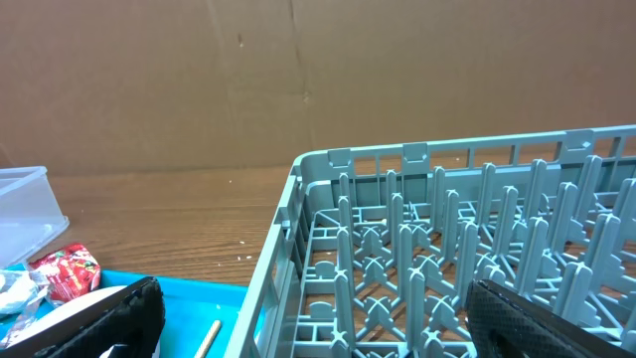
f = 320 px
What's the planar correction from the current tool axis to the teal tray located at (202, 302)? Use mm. left by 121, then down by 191
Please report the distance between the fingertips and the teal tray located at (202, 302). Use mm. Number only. 291
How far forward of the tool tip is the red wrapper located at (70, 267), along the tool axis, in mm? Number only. 227
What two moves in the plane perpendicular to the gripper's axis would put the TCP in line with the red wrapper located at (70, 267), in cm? left by 29.3, then down by 18.3
